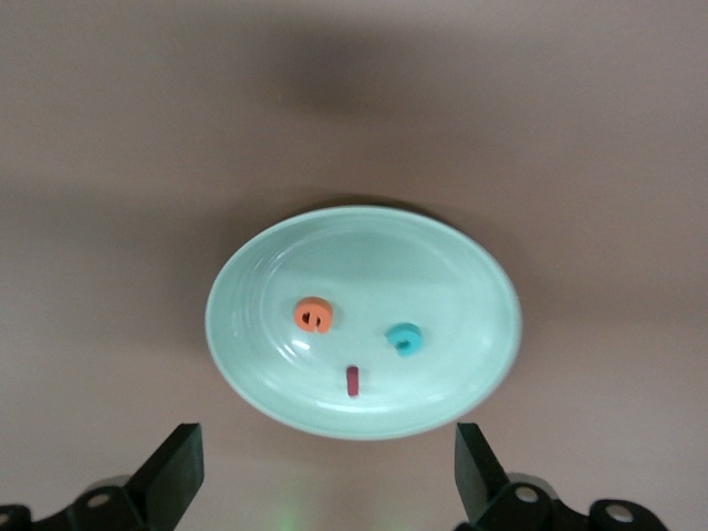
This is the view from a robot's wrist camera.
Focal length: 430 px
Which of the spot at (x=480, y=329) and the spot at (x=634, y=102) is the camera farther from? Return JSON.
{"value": "spot at (x=480, y=329)"}
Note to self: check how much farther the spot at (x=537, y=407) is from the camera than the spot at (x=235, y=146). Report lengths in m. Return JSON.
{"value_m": 0.12}
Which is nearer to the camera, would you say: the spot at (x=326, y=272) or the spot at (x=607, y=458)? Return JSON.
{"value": "spot at (x=326, y=272)"}
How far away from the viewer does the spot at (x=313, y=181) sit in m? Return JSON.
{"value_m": 0.24}
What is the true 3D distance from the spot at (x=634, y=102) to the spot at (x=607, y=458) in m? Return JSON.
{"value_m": 0.32}
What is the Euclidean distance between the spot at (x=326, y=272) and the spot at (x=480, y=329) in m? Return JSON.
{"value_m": 0.11}
